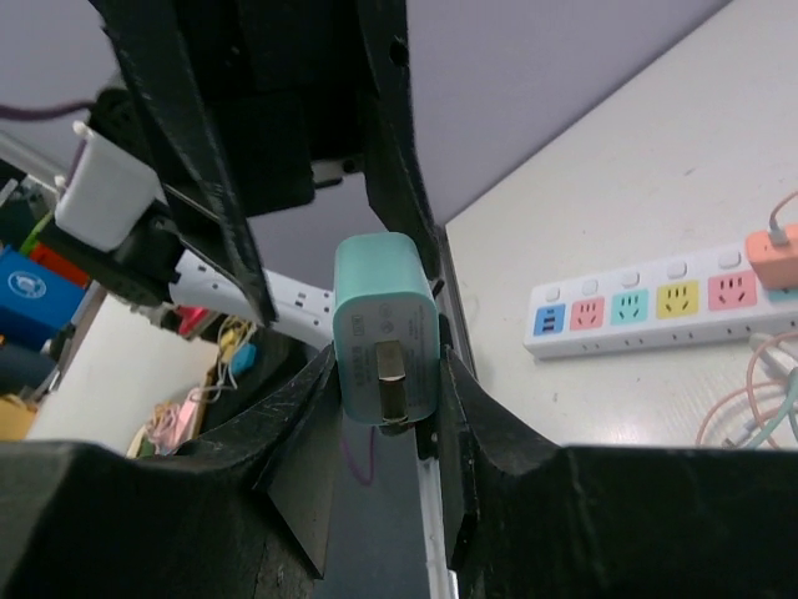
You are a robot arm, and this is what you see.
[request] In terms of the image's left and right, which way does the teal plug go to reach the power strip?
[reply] right
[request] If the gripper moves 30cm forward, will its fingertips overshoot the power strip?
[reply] yes
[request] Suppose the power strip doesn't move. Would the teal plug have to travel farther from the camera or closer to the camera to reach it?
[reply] farther
